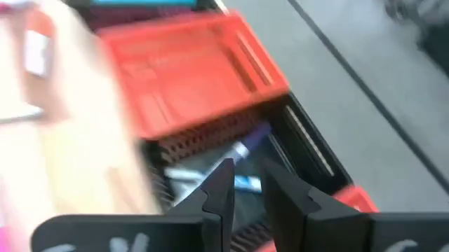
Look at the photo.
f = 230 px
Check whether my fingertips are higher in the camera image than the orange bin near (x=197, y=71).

no

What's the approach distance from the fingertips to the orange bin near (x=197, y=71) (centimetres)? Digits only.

19.0

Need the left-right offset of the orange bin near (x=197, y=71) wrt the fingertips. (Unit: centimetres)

left 4.5

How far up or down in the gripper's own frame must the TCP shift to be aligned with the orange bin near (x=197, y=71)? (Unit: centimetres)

up 2.2

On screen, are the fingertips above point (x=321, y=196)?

yes

